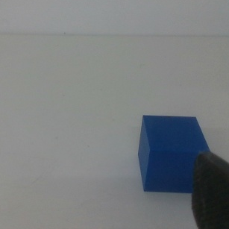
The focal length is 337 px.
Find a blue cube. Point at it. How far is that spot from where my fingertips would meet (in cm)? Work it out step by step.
Where the fingertips would meet: at (94, 182), depth ≈ 11.9 cm
Blue cube: at (172, 152), depth ≈ 28.2 cm
Forward = object depth − fingertip depth = 28.2 − 11.9 = 16.3 cm
Right of the fingertips ≈ 7.0 cm
Down from the fingertips ≈ 1.7 cm
Total distance = √(forward² + right² + down²) = √(16.3² + 7.0² + 1.7²) = 17.8 cm
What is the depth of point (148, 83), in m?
0.480
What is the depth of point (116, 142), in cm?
37.2
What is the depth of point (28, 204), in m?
0.300
